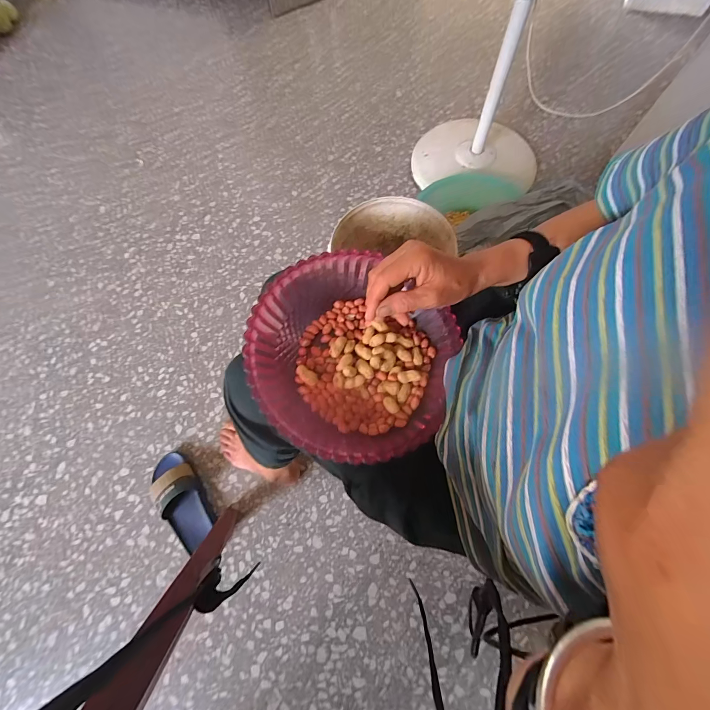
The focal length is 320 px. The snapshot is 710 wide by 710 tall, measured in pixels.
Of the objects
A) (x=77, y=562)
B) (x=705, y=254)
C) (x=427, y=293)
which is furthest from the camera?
(x=77, y=562)

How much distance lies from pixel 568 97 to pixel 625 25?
0.58 metres

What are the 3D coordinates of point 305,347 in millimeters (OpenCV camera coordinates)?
(-59, -10, 379)

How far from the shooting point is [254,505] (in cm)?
72.5

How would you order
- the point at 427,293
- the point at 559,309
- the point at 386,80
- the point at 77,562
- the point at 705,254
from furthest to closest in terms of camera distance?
1. the point at 386,80
2. the point at 77,562
3. the point at 427,293
4. the point at 559,309
5. the point at 705,254

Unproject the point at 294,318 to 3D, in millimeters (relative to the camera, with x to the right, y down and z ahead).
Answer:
(-74, -45, 384)

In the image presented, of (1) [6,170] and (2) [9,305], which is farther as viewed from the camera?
(1) [6,170]

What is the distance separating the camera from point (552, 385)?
0.23 m

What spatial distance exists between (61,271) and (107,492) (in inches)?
28.57

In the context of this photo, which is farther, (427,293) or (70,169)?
(70,169)

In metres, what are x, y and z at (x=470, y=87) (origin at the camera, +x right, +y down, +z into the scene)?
(0.456, -1.059, 1.249)

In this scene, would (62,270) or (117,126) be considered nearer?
(62,270)

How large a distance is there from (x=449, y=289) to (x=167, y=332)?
0.85 meters

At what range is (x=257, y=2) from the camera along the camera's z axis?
163.4 cm

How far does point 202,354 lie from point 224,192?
60.4cm

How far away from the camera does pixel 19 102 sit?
4.463 ft

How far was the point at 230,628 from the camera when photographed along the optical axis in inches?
25.37

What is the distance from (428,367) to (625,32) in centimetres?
201.7

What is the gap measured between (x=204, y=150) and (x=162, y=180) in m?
0.20

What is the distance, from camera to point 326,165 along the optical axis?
112.1cm

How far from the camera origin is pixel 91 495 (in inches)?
29.64

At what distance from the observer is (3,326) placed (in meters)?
0.94

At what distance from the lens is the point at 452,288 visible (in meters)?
0.33
